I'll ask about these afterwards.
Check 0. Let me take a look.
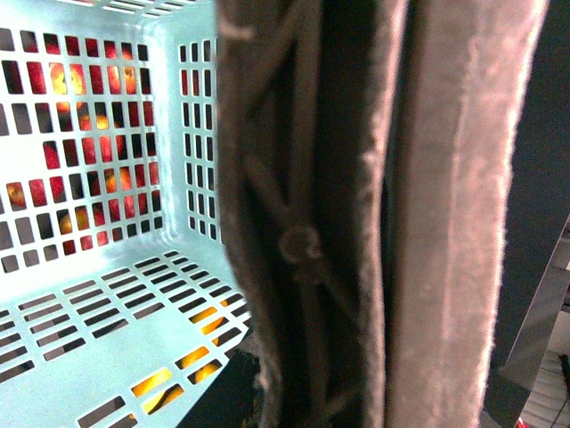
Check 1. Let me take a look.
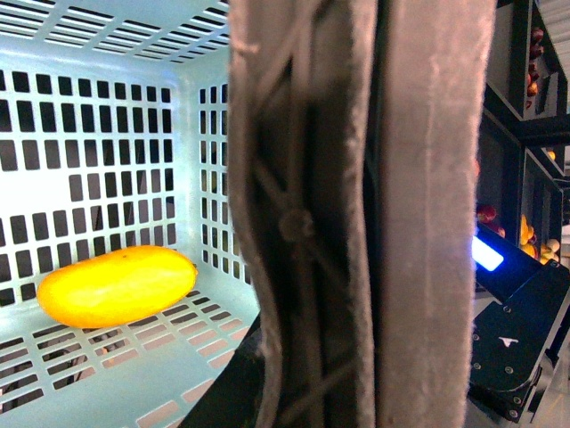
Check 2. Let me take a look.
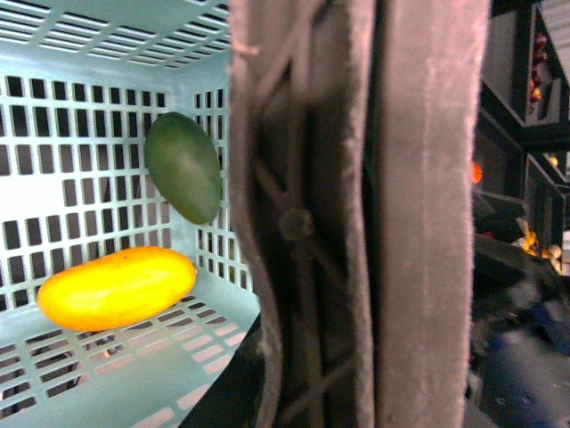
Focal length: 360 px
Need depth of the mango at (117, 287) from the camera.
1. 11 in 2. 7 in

1

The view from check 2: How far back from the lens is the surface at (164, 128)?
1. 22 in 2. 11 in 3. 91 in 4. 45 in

2

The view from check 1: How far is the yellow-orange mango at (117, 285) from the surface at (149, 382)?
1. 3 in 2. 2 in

1

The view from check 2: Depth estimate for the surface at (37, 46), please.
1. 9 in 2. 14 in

1

